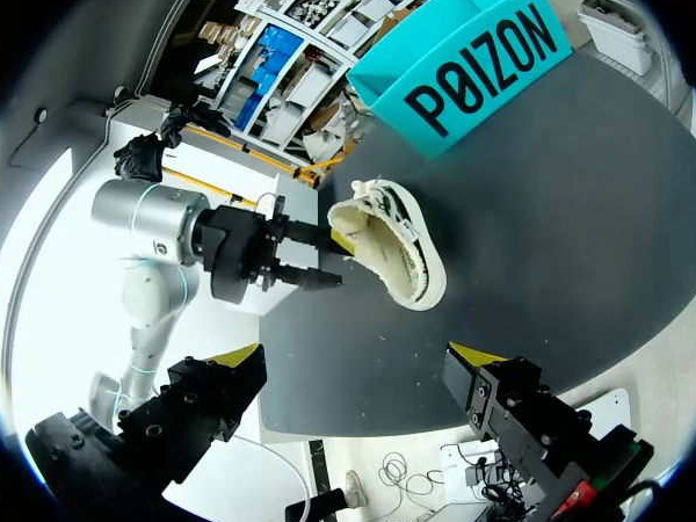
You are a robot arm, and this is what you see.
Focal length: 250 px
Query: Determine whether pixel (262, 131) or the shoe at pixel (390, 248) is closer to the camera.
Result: the shoe at pixel (390, 248)
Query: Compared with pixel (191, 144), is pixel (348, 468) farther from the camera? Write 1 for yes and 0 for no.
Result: 0
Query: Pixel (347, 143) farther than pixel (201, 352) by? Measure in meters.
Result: 0.85 meters
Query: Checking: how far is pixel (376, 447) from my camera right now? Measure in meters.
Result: 1.11 meters
